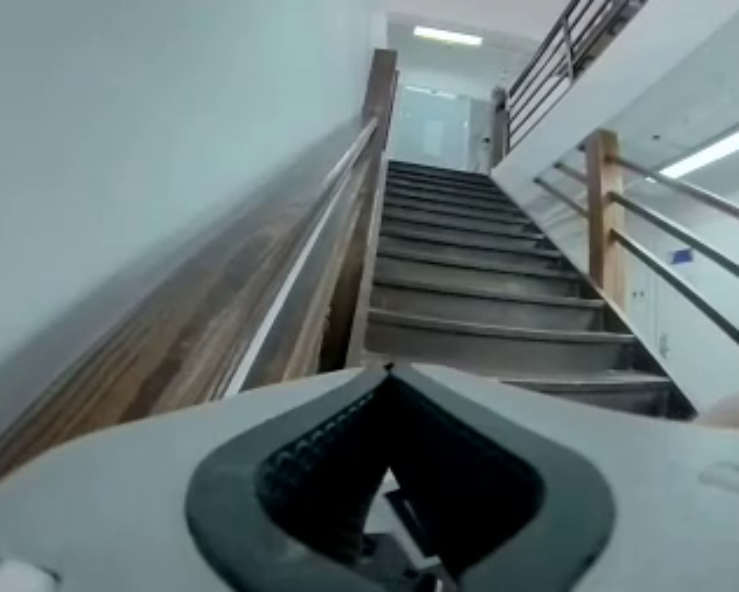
Kindly provide the distance between the surface at [501, 246] and the surface at [655, 134].
Answer: I'd say 136 cm.
Judging from the image, how far is the surface at [691, 40] from the staircase at [459, 267]?
Answer: Approximately 152 cm.
